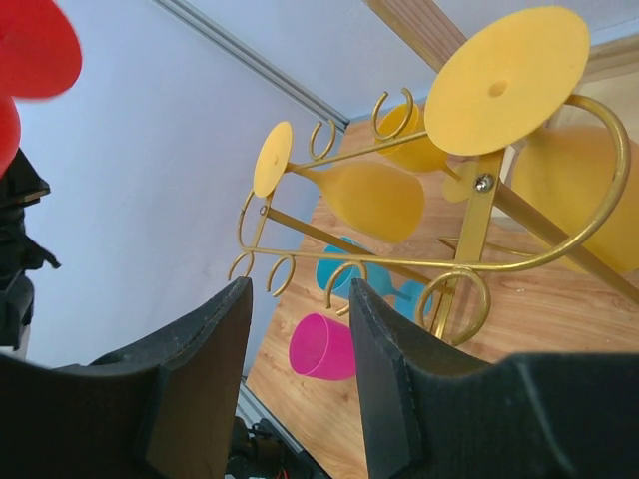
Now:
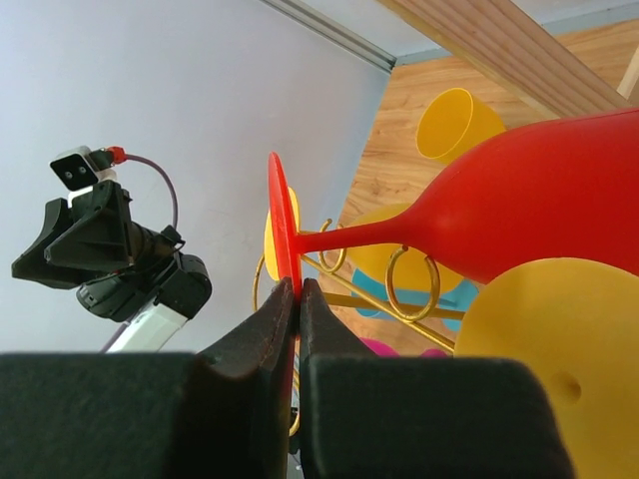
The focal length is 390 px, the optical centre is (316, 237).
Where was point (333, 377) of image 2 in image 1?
on the gripper
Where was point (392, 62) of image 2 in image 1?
[346, 123]
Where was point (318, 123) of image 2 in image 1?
hidden
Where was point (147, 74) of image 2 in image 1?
[130, 103]
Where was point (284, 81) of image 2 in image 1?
[253, 127]
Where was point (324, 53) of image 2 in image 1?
[290, 109]
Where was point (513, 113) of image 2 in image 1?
hidden
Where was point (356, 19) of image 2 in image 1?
[319, 81]
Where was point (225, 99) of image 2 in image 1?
[199, 135]
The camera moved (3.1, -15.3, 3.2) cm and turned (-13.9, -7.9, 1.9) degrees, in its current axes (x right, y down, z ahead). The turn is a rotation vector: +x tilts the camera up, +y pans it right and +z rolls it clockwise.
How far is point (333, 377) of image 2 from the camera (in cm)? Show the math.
Match in image 1: it moves with the camera, so can't triangulate
Depth by eye ≈ 3.3 cm
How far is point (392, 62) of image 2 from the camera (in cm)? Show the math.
Match in image 1: (346, 123)
Lens distortion: small
With the camera's turn undone = (346, 123) rotated by (13.9, 7.9, -1.9) degrees = (402, 4)
Parallax in y = 4 − 62 = -58 px
Pixels from centre = 4 − 237 = -233 px
Depth = (focal length × move down − pixels from centre × move ahead) / parallax = (390 × (-15.3) − (-233) × 3.2) / (-58) = (-5967 − (-745.6)) / (-58) = -5221.4 / (-58) = 90.0 cm
